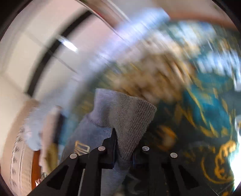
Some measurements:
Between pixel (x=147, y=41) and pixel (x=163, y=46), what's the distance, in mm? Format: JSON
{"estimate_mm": 104}
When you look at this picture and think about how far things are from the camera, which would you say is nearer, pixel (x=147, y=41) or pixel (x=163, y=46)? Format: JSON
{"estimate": "pixel (x=163, y=46)"}
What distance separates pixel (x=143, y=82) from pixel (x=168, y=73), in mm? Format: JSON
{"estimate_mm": 60}
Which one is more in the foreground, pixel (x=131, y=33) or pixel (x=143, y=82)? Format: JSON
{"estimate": "pixel (x=143, y=82)"}
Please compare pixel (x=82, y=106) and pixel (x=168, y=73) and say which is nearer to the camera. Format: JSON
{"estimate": "pixel (x=168, y=73)"}
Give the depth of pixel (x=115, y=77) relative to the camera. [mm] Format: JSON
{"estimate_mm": 300}
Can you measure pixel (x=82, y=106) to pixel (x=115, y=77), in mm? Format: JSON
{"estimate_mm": 200}
